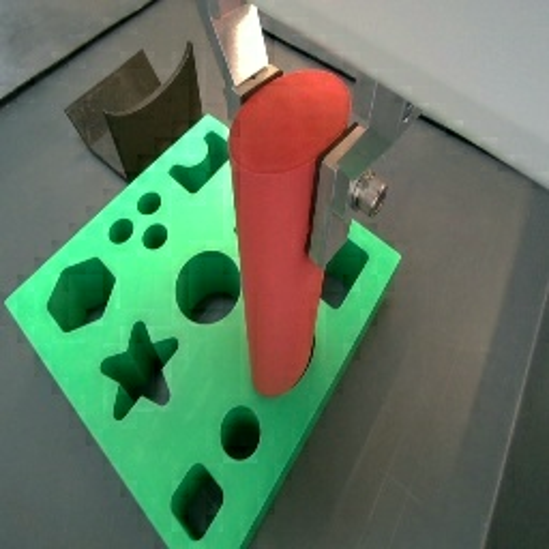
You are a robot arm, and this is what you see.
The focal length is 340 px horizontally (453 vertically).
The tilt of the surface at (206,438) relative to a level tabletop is 0 deg.
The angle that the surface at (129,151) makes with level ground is 88 deg.
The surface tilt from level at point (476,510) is 0 deg.
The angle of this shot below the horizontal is 56 deg.
